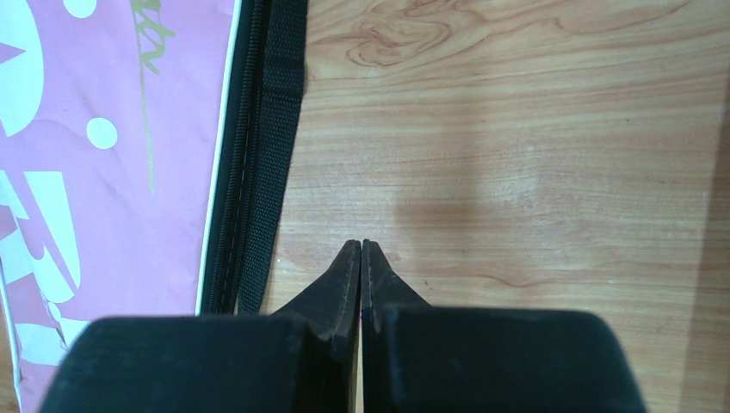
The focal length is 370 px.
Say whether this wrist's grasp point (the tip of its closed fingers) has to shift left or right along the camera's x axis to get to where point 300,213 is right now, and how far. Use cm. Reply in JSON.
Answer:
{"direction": "left", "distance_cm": 2.6}

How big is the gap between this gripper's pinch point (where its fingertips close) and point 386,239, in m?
0.04

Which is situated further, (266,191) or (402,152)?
(266,191)

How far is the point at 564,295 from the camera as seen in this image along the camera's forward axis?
16.5 centimetres

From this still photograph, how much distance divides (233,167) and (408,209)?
0.317 feet

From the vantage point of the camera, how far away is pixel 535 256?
165 mm

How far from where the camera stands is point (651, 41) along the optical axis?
0.14 m

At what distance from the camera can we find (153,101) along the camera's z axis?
198 millimetres

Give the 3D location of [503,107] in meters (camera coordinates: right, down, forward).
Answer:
(0.060, -0.041, 0.155)

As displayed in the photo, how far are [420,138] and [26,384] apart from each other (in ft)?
1.24

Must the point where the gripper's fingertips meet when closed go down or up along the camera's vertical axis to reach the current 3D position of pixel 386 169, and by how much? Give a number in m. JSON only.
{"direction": "up", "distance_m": 0.035}

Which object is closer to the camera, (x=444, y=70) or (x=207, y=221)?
(x=444, y=70)

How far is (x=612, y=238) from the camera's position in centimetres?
15.4

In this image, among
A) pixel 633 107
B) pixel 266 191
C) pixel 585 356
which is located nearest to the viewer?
pixel 585 356

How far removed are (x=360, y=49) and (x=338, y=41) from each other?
1.1cm

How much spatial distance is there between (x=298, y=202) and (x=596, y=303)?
14.8cm

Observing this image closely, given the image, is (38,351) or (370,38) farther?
(38,351)

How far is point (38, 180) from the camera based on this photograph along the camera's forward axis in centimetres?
24.1

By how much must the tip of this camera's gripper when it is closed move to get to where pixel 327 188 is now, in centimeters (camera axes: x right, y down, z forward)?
(-1.1, -2.6, 3.8)

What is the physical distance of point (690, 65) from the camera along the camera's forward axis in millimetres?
134

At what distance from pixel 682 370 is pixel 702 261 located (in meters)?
0.05

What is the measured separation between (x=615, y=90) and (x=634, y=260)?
70mm

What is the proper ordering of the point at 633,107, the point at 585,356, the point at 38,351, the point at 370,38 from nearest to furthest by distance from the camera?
1. the point at 585,356
2. the point at 633,107
3. the point at 370,38
4. the point at 38,351

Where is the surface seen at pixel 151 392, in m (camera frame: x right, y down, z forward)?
(-0.017, 0.016, 0.030)

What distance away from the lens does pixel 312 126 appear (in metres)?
0.18

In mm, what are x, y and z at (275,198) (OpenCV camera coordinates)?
(-46, -3, 198)

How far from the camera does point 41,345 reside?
11.19 inches
